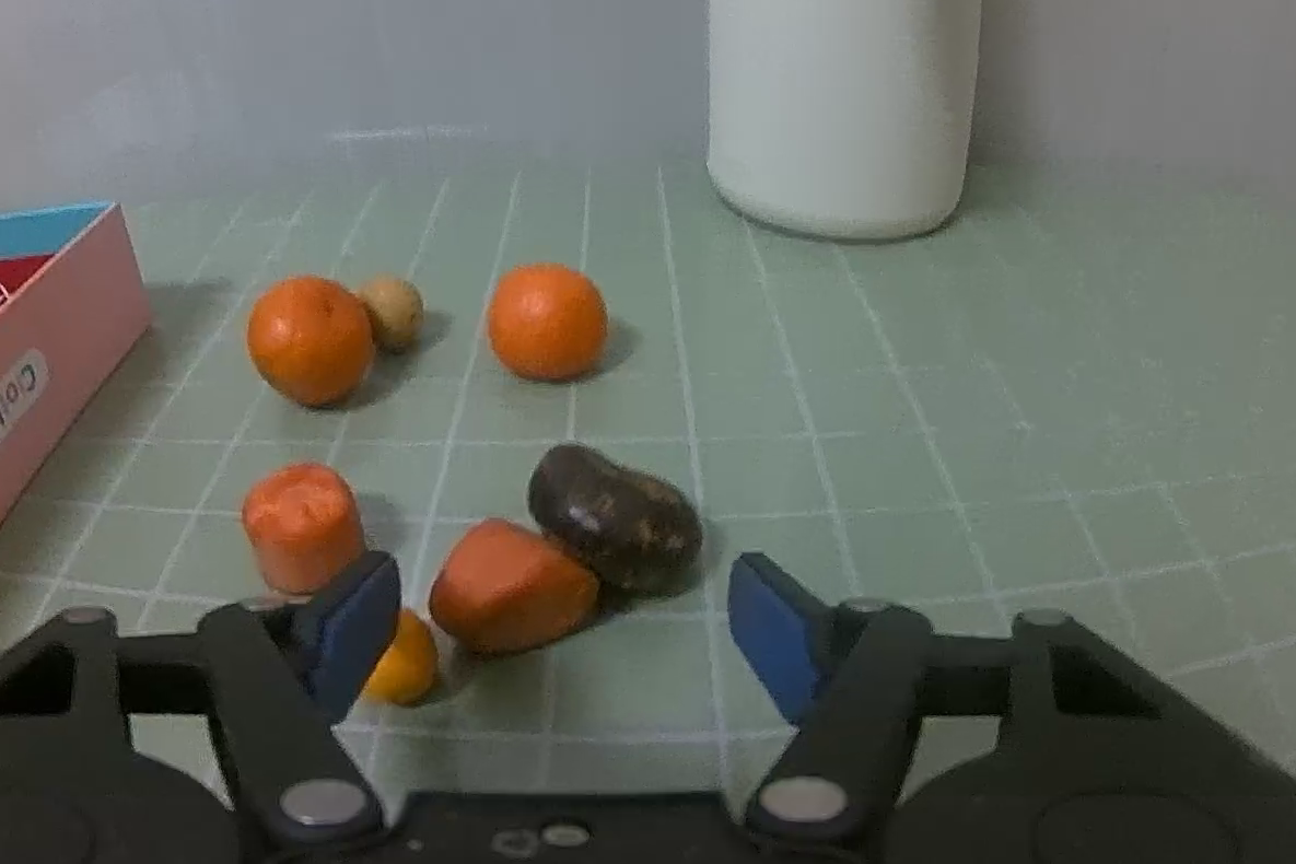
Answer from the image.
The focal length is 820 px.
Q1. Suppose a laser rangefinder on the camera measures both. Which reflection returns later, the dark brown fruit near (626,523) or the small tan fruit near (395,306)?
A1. the small tan fruit

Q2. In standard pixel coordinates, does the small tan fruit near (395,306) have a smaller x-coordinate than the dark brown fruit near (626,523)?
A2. yes

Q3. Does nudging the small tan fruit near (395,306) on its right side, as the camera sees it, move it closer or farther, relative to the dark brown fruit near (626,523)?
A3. farther

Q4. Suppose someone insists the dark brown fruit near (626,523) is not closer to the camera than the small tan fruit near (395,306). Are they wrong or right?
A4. wrong

